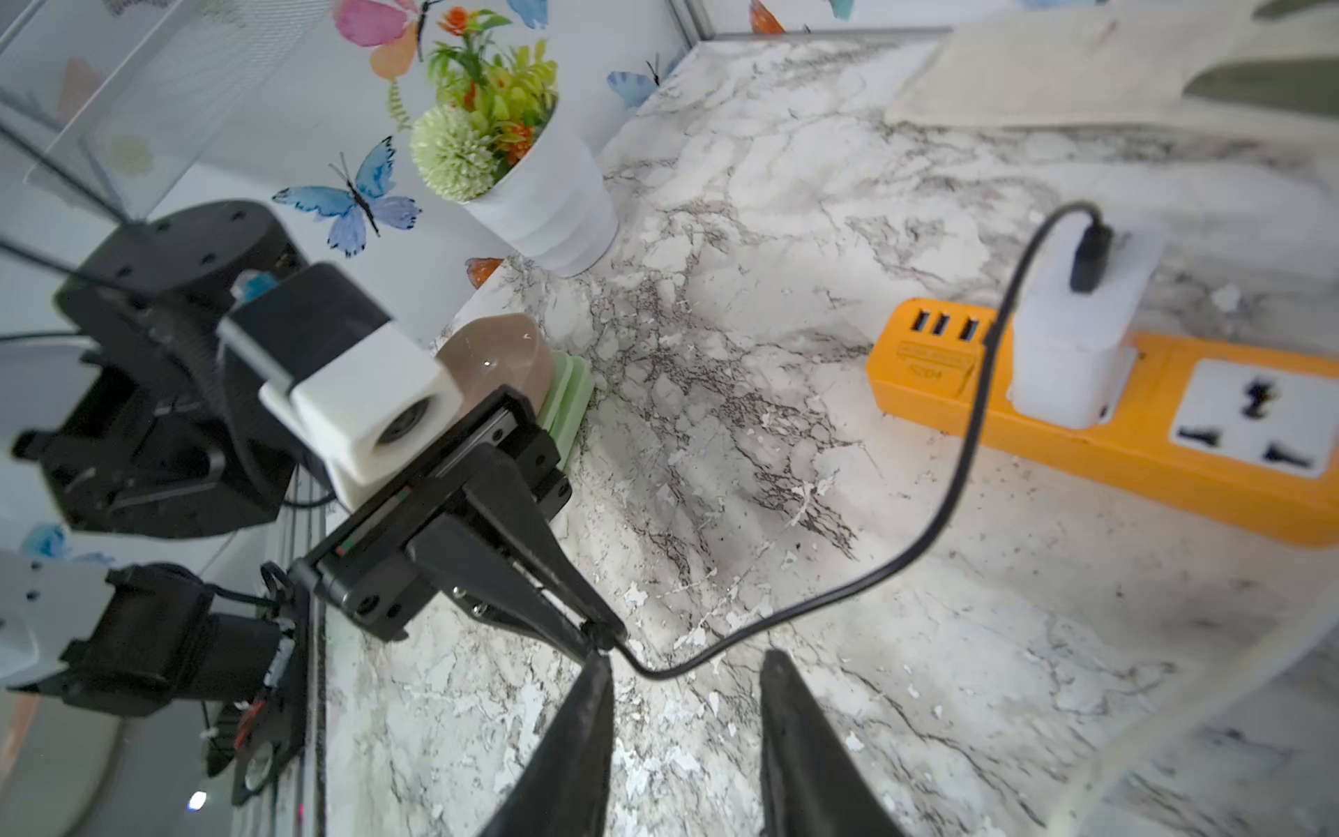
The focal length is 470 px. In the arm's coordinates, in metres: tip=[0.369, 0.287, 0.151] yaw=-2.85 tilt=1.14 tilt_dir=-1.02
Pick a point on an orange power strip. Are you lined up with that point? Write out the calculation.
Orange power strip: pixel (923, 367)
Going straight down, the gripper lands at: (839, 726)
Gap right in the image ≈ 0.071 m
Gap up in the image ≈ 0.130 m
Image right, in the arm's axes = (cos(yaw), sin(yaw)) = (cos(-2.85), sin(-2.85)) = (-0.958, -0.287)
Image up, in the arm's axes = (-sin(yaw), cos(yaw)) = (0.287, -0.958)
Move = gap right · image right + gap up · image up = 0.071 · (-0.958, -0.287) + 0.130 · (0.287, -0.958) = (-0.031, -0.145) m
New position = tip + move = (0.369, 0.287) + (-0.031, -0.145) = (0.338, 0.142) m
Length of the move = √((-0.031)² + (-0.145)²) = 0.148 m
Lined up (within 0.02 m)? 0.148 ≥ 0.02, so no
